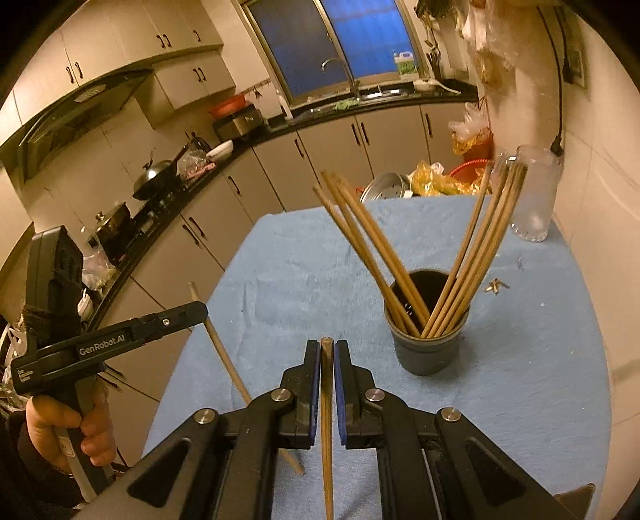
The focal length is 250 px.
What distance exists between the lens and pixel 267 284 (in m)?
0.445

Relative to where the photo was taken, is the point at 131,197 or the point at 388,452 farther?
the point at 131,197

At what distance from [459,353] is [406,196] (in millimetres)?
556

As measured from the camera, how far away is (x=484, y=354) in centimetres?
24.0

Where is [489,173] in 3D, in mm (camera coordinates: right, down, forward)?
(138, -90, 156)

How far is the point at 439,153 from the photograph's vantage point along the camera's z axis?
1147 millimetres

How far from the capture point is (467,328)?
10.60 inches

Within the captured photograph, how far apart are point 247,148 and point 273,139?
0.176 metres

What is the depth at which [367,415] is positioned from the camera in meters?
0.075

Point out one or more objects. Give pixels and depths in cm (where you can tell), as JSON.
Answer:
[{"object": "dark grey cup", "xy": [428, 344], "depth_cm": 18.8}, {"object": "glass jar", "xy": [536, 192]}, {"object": "blue cloth", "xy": [540, 340]}]

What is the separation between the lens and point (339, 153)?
4.378ft

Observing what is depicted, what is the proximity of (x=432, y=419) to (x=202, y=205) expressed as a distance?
4.275ft

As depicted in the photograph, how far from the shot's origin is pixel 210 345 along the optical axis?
0.393 meters

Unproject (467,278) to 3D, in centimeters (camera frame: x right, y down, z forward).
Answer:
(11.6, -0.3, 17.6)

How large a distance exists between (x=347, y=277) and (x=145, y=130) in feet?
5.815

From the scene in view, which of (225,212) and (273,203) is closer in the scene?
(225,212)

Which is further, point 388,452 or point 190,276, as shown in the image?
point 190,276

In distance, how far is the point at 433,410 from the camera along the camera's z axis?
0.223 m
